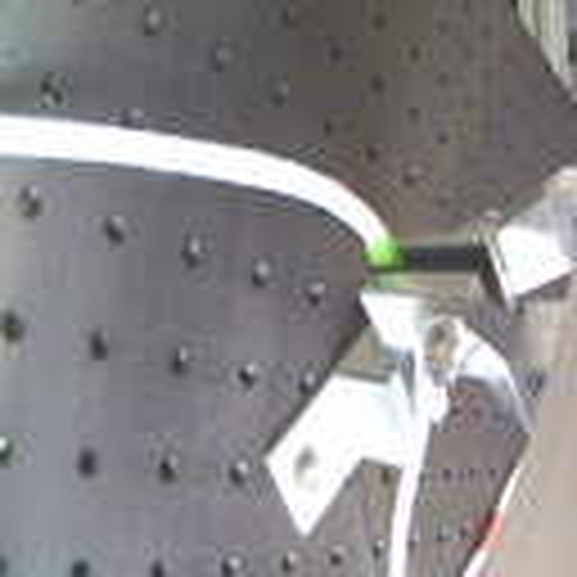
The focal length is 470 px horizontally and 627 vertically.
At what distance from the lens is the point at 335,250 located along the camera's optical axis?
0.175m

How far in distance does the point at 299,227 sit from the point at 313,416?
50 millimetres

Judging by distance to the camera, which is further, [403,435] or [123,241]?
[403,435]

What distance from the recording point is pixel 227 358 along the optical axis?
146 millimetres

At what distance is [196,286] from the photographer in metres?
0.141

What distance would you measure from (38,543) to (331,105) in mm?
149

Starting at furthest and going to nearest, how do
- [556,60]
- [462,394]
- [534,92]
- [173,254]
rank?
[556,60], [534,92], [462,394], [173,254]

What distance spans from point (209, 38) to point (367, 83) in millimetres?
74

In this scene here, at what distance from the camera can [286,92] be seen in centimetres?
16.3

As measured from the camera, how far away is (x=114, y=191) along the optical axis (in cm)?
12.6

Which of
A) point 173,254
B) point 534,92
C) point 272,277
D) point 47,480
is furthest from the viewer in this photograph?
point 534,92

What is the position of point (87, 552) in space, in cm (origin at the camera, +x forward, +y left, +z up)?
(11.7, 5.5, -5.5)

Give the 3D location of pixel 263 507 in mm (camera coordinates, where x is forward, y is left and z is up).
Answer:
(152, 7, -55)

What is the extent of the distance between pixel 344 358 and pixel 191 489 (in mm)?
68

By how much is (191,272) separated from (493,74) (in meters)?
0.218

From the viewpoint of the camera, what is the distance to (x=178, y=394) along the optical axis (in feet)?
0.446

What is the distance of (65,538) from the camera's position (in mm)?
113

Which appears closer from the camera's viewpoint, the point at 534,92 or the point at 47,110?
the point at 47,110

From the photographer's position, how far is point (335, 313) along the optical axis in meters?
0.174

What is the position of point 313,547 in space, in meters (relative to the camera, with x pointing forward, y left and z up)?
(0.165, -0.011, -0.072)

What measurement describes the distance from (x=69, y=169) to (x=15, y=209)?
1.7 cm

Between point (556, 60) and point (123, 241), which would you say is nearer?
point (123, 241)

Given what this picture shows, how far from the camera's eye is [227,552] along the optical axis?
0.470 ft
